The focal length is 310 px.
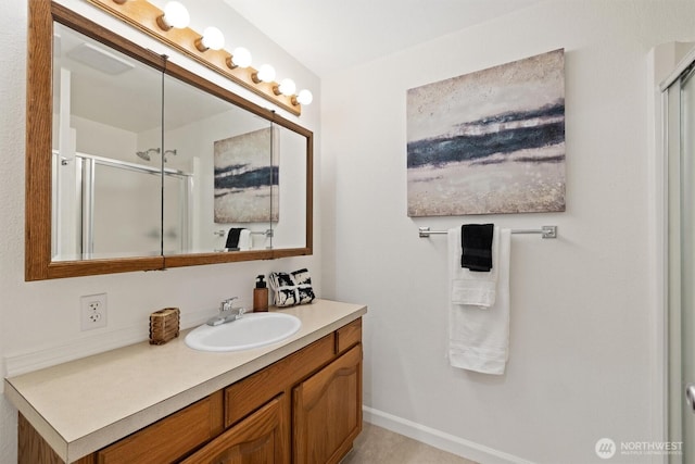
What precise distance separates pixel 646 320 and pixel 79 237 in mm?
2175

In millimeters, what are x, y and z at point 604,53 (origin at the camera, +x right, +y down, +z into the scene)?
(1156, -802, 1384)

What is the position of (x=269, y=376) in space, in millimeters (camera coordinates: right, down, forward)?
(-272, 505, 1075)

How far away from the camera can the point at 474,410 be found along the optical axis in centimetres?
166

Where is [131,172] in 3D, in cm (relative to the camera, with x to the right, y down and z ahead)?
(-77, -21, 110)

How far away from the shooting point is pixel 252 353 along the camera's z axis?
1043 millimetres

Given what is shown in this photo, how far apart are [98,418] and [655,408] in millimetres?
1966

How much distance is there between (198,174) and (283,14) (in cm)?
96

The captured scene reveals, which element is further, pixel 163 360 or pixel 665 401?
pixel 665 401

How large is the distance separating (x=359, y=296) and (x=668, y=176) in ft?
5.18

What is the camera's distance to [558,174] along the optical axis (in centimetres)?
144

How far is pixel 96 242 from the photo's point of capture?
100 centimetres

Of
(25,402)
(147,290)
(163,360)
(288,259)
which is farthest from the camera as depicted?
(288,259)

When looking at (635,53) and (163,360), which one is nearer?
(163,360)

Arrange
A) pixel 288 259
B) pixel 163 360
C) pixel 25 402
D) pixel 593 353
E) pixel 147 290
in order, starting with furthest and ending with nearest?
pixel 288 259, pixel 593 353, pixel 147 290, pixel 163 360, pixel 25 402

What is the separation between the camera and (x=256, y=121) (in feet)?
5.27

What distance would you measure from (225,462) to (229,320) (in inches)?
22.5

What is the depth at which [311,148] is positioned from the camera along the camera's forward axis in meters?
1.96

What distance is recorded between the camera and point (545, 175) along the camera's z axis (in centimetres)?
146

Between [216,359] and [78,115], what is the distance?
0.88 m

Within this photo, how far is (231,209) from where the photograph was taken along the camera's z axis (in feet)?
4.85

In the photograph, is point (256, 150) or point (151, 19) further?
point (256, 150)

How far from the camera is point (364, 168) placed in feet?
6.57
